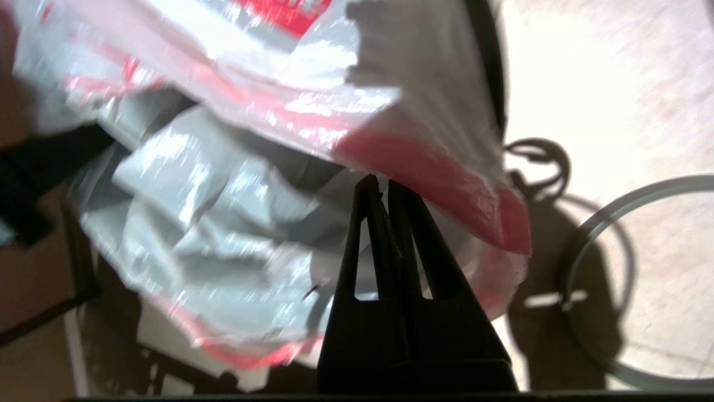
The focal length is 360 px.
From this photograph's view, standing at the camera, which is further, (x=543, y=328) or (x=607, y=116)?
(x=543, y=328)

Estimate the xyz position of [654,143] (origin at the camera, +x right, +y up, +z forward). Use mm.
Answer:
(302, 60, 363)

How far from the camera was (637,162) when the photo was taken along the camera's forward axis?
1.219 feet

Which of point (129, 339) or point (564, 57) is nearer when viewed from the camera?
point (564, 57)

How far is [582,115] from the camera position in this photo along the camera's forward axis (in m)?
0.375

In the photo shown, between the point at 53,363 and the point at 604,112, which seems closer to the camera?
the point at 604,112

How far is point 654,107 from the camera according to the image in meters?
0.354

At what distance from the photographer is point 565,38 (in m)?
0.359

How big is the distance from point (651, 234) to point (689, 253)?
0.042 metres

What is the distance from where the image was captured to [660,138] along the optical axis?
36.0 centimetres

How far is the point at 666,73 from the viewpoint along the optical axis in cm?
34.4

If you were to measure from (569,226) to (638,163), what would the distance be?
0.093 m

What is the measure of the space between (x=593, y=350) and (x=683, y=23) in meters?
0.357

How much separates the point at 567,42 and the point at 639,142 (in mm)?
127

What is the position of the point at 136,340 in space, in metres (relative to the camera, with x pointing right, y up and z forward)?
(-0.417, -0.259, 0.672)

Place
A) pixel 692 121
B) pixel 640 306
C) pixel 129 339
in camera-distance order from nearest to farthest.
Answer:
pixel 692 121
pixel 640 306
pixel 129 339

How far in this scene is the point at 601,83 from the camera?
0.362m

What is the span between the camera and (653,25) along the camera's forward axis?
0.336 metres

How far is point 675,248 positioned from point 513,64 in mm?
264

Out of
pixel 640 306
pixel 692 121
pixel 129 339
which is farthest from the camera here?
pixel 129 339

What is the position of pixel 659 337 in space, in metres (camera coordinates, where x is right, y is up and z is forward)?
(0.348, -0.156, 0.411)

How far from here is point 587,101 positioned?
370 mm

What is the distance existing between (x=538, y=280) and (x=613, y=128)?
0.188m
